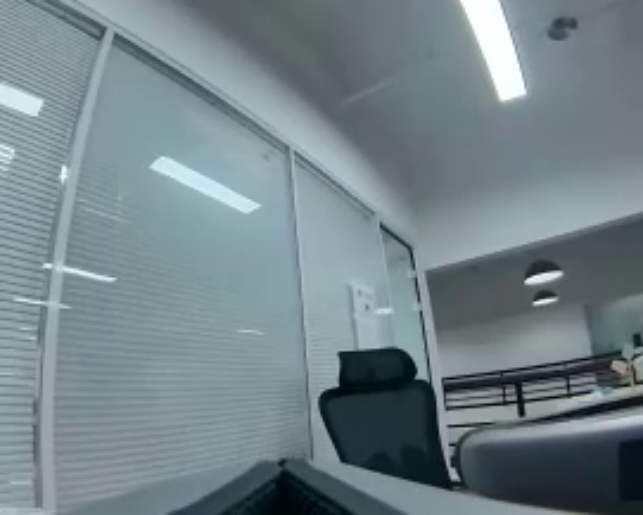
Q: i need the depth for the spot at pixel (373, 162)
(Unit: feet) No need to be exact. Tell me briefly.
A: It's 10 ft away.
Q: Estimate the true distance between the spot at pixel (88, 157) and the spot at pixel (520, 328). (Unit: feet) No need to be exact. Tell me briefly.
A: It's about 23 ft.
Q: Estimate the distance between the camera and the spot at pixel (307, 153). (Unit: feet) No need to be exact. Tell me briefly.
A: Roughly 7 ft from the viewpoint.
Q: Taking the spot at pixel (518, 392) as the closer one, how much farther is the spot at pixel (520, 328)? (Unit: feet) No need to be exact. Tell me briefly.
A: Looks like 10 ft.
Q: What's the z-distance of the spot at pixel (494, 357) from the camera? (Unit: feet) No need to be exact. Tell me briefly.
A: I'd estimate 20 ft.
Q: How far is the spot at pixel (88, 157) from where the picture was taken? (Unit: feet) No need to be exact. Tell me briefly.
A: It's about 3 ft away.
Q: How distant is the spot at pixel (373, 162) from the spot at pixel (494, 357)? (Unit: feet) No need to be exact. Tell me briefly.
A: It's about 16 ft.
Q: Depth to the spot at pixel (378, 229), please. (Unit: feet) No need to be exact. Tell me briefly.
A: 9 ft.
